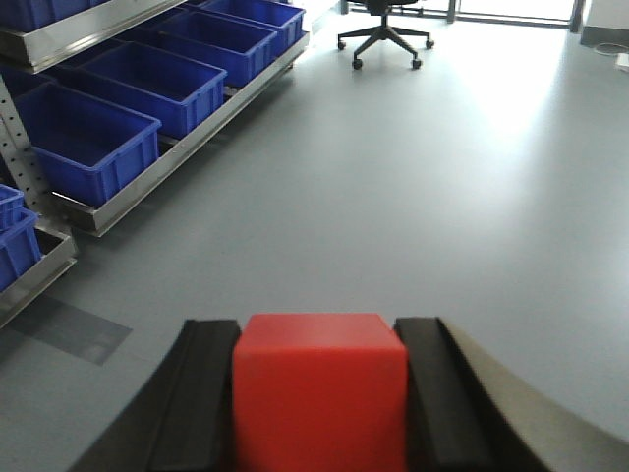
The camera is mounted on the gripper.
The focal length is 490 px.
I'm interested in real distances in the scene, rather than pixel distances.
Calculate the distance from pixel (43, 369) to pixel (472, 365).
4.9 feet
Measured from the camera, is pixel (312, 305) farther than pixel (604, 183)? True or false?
false
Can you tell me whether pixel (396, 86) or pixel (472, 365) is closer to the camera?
pixel (472, 365)
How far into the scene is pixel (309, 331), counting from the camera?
0.3 feet
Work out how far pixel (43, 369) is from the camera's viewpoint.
4.4 feet
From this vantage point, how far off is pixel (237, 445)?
0.3 feet
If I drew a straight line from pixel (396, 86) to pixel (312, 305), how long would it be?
5.6 feet
